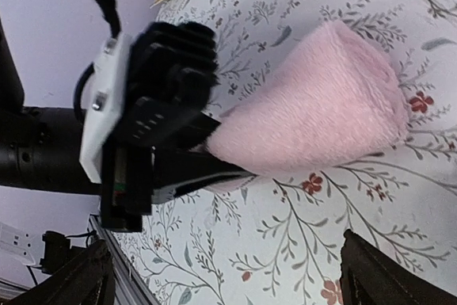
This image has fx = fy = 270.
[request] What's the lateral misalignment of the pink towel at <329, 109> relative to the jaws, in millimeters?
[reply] right 42 millimeters
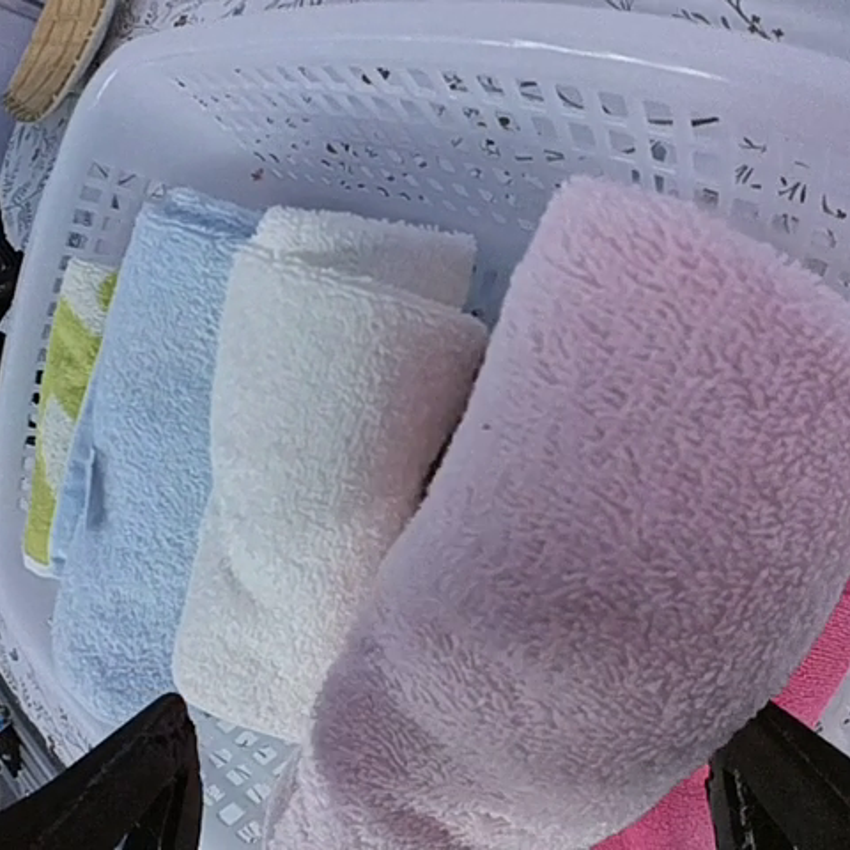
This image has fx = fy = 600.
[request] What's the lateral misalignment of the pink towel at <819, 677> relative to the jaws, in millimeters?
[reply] right 90 millimeters
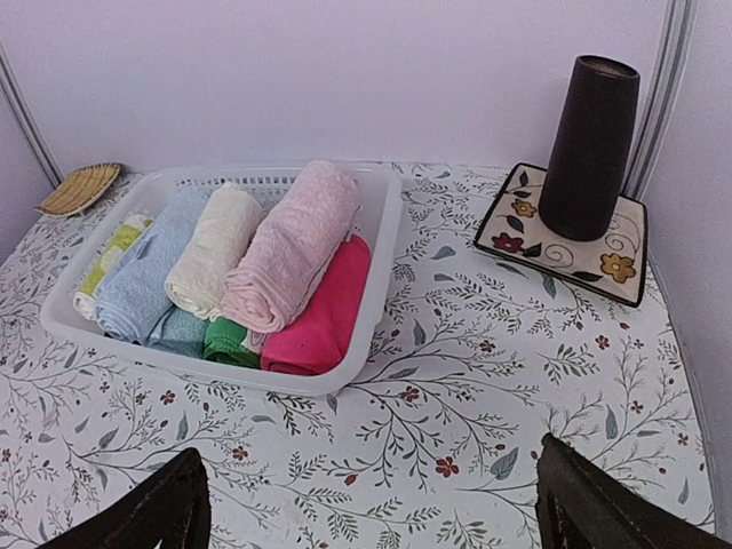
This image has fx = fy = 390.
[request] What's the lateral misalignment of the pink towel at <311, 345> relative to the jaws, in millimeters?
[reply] left 45 millimeters
